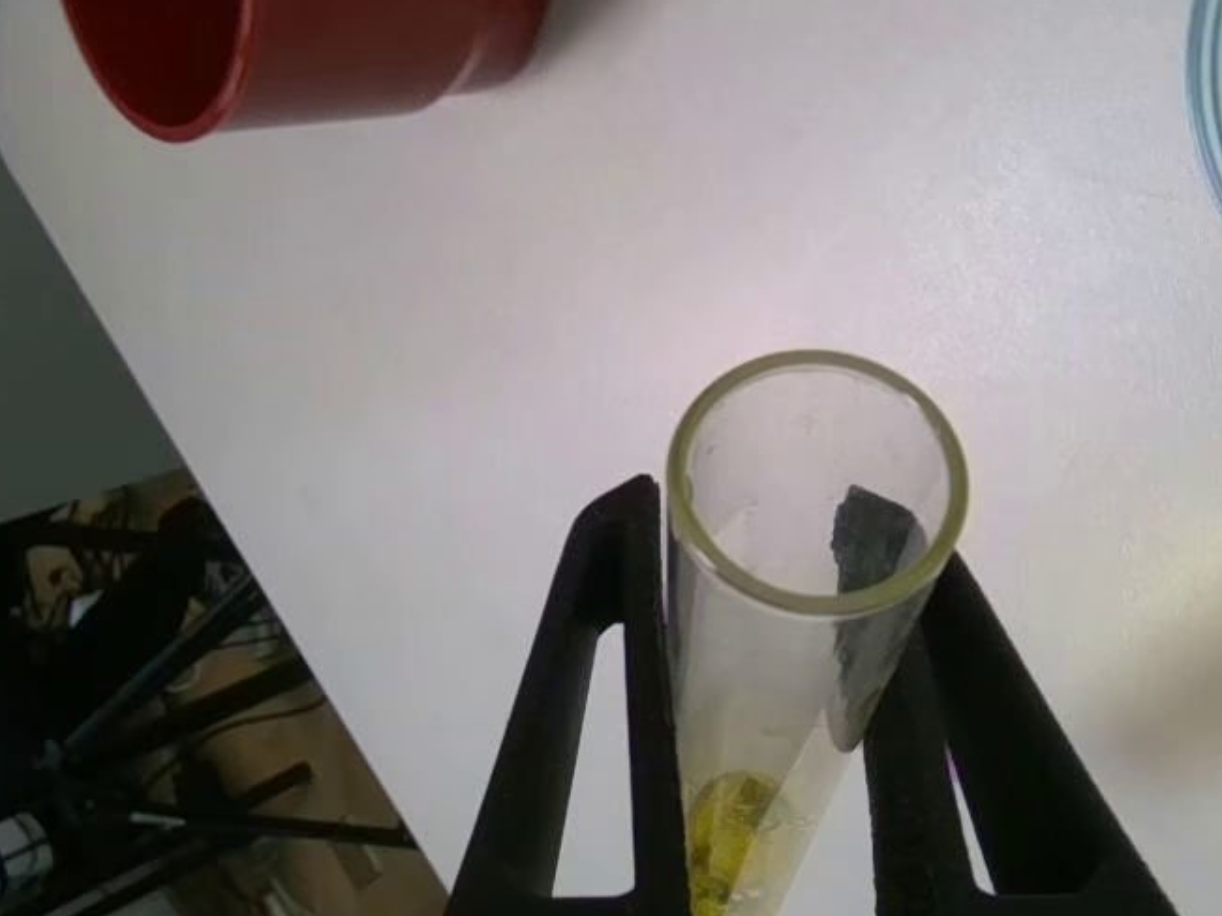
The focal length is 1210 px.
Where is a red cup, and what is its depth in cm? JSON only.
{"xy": [293, 2], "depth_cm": 24.1}
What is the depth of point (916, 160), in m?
0.25
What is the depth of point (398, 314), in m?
0.38
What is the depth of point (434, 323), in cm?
37.2
